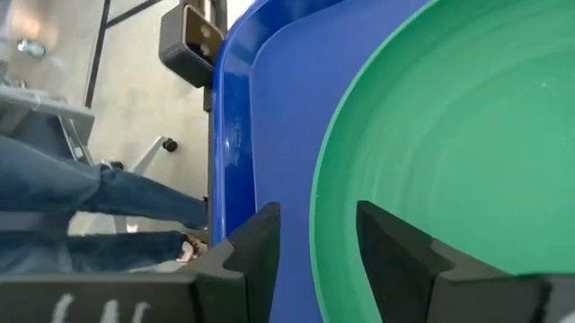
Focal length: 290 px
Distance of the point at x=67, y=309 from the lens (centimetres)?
3.6 cm
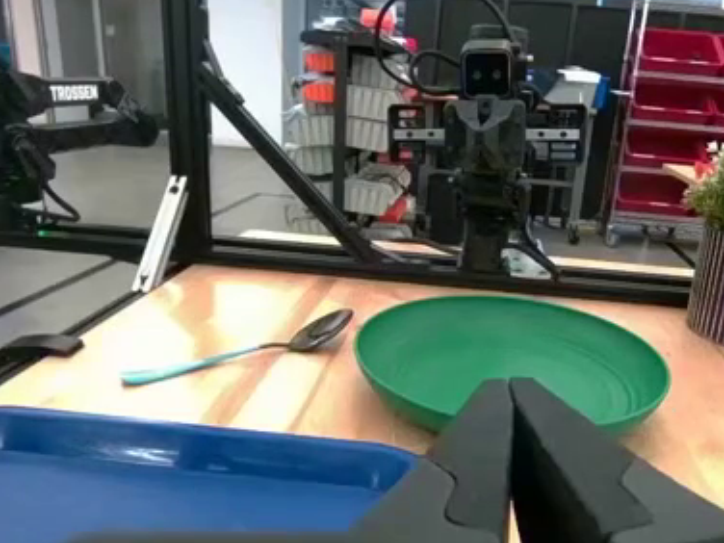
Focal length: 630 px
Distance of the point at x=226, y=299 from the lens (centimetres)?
68.6 cm
